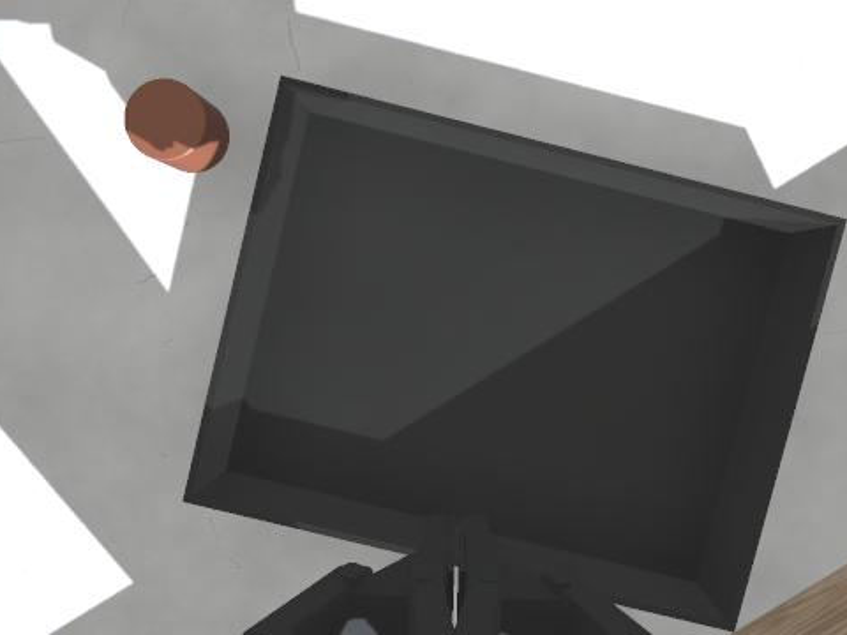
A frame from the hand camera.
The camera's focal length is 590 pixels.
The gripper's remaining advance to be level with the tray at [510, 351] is 0.12 metres.
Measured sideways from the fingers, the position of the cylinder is 0.11 metres to the left.
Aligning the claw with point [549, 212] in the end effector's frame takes 0.04 metres to the right and 0.06 metres up.
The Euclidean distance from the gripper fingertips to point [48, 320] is 0.23 metres.
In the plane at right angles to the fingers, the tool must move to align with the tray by 0.02 metres to the right and 0.00 metres up.
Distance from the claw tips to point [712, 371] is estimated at 0.17 metres.
